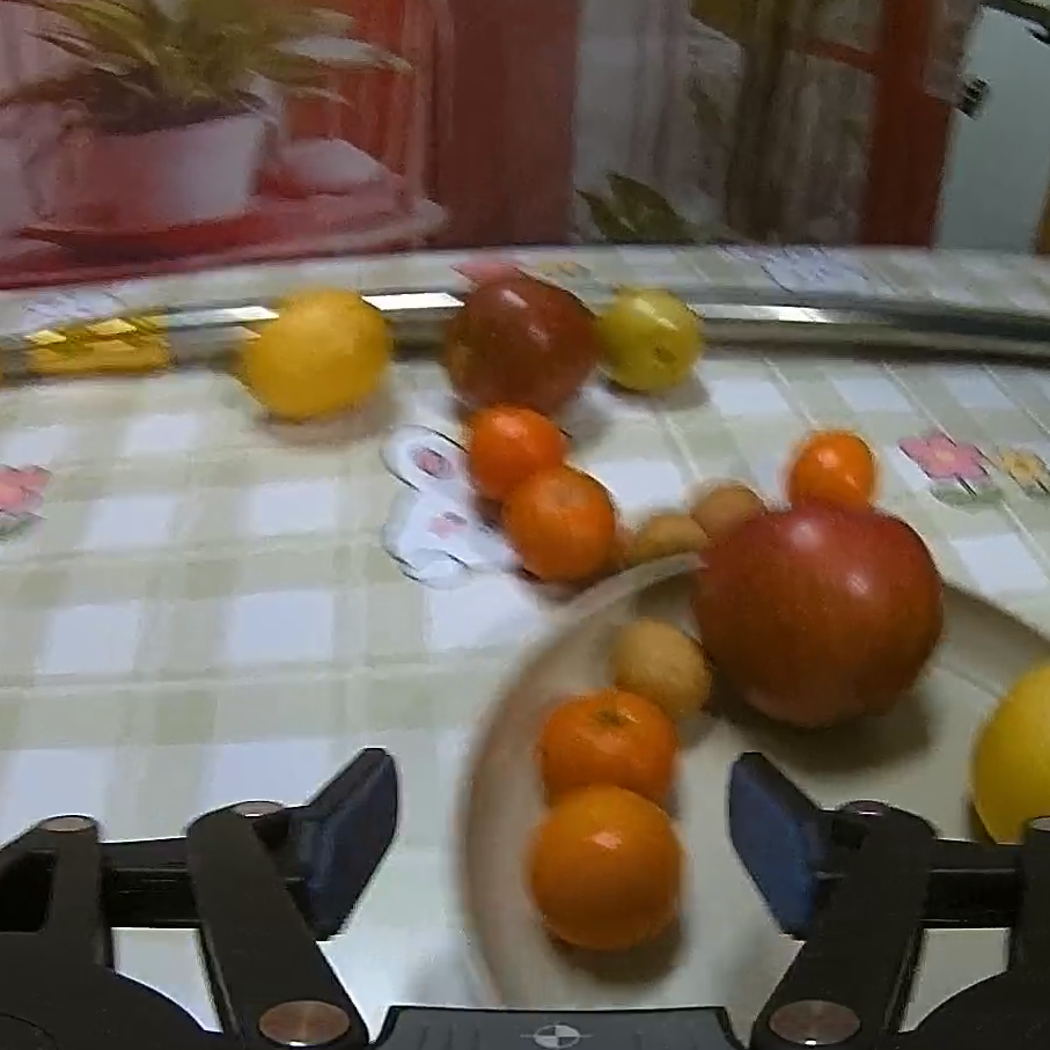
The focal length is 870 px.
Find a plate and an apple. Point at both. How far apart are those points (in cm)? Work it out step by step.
Plate: pixel (726, 953), depth ≈ 18.5 cm
Apple: pixel (816, 602), depth ≈ 20.3 cm
Offset across the image ≈ 8.5 cm
Depth offset = 20.3 - 18.5 = 1.8 cm
Total distance = sqrt(offset across the image^2 + depth offset^2) = sqrt(8.5^2 + 1.8^2) = 8.7 cm
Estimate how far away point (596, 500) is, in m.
0.275
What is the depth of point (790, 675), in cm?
20.8
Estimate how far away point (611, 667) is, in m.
0.231
